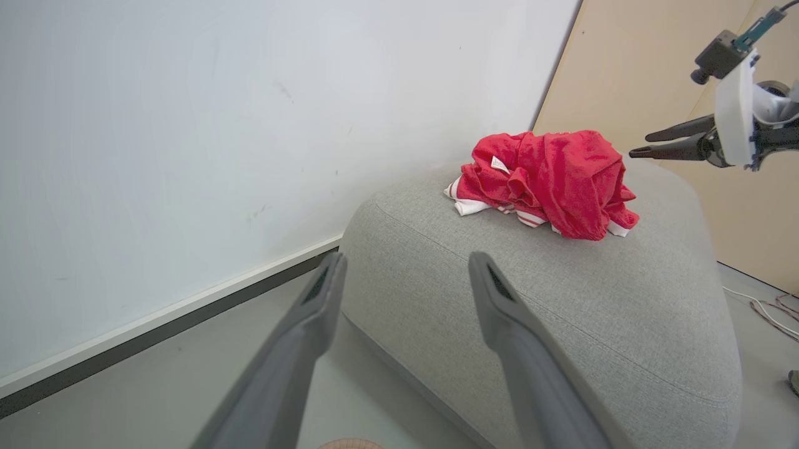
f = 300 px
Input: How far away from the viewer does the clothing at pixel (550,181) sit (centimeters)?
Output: about 39.1cm
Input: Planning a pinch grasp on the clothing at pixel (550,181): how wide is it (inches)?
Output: about 5.2in
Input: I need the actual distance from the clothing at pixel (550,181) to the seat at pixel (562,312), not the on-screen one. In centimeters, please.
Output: about 16.6cm
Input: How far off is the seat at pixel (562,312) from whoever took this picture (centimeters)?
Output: about 34.1cm
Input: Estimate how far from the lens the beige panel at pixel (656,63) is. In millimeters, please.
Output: about 1128mm
